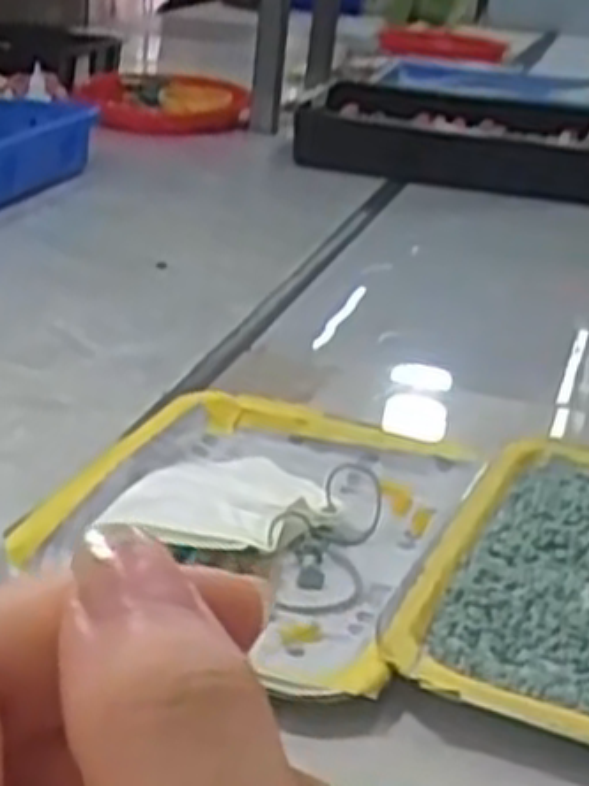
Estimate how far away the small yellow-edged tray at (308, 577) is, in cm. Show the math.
Endpoints: (15, 523), (383, 688)
Actual size: about 19.5 cm
Size in pixels = sqrt((383 - 15)^2 + (688 - 523)^2) = 403 px
Focal length: about 1260 px
Distance from the camera = focal length * actual size / size in pixels = 1260 * 19.5 / 403 = 61.0 cm
